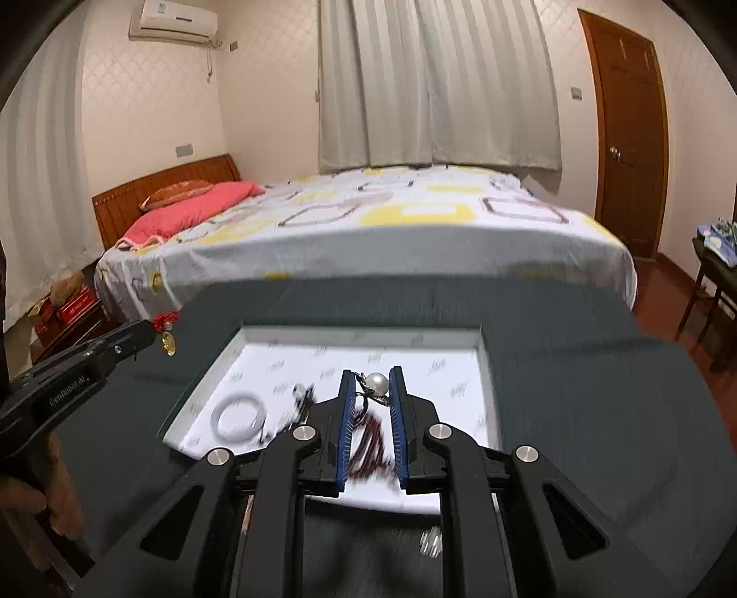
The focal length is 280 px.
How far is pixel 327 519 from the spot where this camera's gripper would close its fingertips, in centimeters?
14.8

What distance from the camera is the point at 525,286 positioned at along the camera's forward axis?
46.4 centimetres

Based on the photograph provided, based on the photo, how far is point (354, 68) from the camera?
138.1 centimetres

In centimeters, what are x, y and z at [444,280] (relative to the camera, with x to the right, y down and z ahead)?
(13.6, -5.3, 52.0)

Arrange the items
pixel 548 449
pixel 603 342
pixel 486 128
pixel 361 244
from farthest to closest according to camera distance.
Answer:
pixel 486 128 → pixel 361 244 → pixel 603 342 → pixel 548 449

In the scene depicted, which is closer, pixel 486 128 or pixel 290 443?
pixel 290 443

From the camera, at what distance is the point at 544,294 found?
1.414ft

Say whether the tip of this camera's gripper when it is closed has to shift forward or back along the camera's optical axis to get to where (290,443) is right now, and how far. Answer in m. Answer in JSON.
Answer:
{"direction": "back", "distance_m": 0.058}

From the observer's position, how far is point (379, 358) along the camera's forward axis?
0.337m

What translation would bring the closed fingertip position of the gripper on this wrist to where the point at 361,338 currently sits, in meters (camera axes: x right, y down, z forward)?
(-0.015, 0.000, 0.220)

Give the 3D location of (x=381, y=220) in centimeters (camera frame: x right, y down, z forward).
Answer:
(1.9, -19.7, 60.8)

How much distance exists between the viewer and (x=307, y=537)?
16.5 cm

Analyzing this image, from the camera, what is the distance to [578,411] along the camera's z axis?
0.222m

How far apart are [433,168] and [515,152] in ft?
1.870

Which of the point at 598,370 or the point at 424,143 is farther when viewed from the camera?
the point at 424,143

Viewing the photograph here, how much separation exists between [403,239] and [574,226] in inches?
15.88

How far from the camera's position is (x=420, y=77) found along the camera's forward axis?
131.4 centimetres

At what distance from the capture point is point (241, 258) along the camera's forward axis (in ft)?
2.204

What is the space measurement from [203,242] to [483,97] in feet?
5.711

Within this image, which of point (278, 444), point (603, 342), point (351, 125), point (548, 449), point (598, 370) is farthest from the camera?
point (351, 125)

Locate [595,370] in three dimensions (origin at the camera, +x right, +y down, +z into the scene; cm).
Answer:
(26.9, 7.5, 25.6)

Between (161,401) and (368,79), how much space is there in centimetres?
196.2

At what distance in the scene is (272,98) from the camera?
1.621m

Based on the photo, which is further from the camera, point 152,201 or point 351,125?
point 351,125

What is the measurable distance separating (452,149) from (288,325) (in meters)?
1.701

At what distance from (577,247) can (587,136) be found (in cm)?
173.1

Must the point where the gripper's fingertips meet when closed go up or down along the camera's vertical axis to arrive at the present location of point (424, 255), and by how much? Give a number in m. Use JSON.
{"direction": "up", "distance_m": 0.142}
